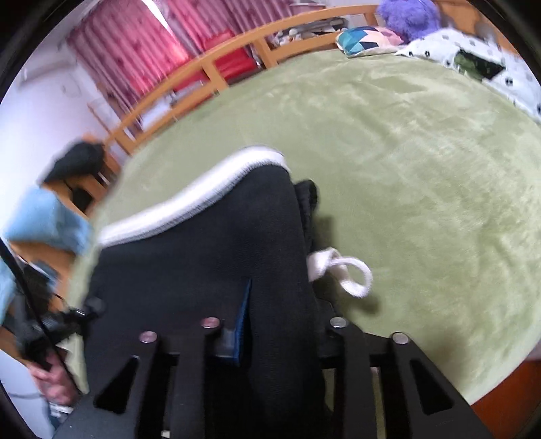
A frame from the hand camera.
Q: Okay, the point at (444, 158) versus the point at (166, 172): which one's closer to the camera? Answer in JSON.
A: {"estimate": "point at (444, 158)"}
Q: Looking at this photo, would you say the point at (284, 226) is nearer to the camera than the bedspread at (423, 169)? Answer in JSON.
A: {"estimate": true}
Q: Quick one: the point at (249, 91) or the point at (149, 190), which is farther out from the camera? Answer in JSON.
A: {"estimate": "point at (249, 91)"}
